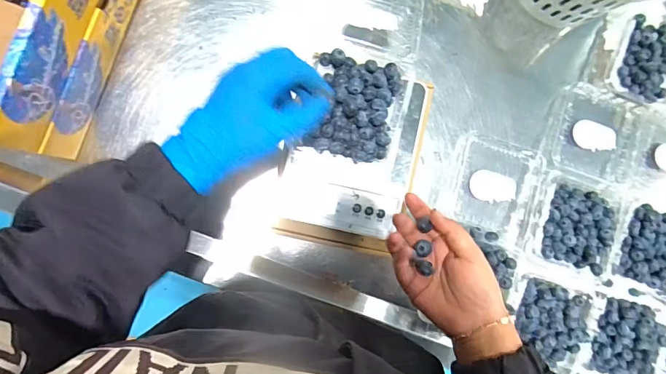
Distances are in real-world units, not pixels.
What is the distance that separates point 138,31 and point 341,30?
258 millimetres

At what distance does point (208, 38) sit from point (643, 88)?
59.5 cm

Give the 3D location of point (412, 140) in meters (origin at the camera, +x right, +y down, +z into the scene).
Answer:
(0.088, -0.053, 0.459)

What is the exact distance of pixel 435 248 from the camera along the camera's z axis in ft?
1.320

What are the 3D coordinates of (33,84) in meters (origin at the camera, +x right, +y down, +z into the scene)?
(-0.276, -0.095, 0.379)

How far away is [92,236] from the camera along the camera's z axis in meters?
0.272

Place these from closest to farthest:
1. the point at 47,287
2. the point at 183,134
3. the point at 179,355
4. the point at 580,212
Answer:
the point at 179,355 < the point at 47,287 < the point at 183,134 < the point at 580,212

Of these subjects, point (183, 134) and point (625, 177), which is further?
point (625, 177)

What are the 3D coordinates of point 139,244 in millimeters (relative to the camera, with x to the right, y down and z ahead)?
(-135, 40, 286)

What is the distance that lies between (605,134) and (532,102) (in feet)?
0.366

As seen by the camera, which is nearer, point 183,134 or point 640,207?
point 183,134

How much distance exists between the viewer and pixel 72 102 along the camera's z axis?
0.449 metres

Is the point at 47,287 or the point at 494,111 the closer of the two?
the point at 47,287

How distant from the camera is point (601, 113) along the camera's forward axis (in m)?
0.581

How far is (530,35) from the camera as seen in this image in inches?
22.88

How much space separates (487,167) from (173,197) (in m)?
0.413

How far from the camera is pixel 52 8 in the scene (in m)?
0.367

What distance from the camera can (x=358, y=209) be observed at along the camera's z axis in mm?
466

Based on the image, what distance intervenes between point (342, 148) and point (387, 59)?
191 mm

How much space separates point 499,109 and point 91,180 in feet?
1.618

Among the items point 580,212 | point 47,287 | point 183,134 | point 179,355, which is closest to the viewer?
point 179,355

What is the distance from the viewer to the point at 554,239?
1.716ft

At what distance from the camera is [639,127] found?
57.6 cm
